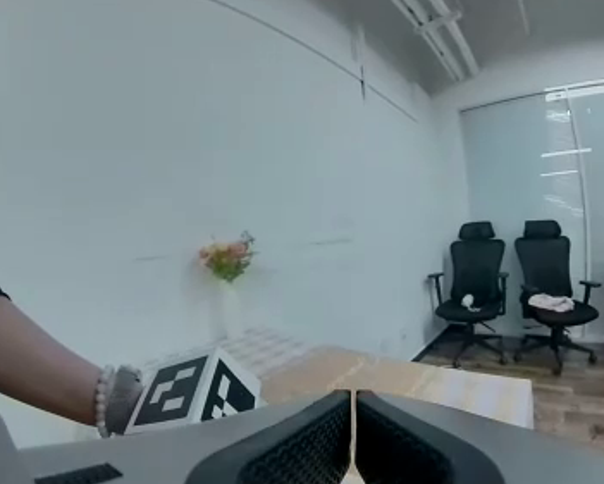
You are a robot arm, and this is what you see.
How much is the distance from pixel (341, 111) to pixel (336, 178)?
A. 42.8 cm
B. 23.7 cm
A
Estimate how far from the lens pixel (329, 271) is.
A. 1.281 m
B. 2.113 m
A
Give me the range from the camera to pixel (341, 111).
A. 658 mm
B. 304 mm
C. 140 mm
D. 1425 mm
D
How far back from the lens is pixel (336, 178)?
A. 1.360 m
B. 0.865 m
A
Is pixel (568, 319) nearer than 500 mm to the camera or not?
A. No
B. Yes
A
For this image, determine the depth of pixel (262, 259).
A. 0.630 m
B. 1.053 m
B
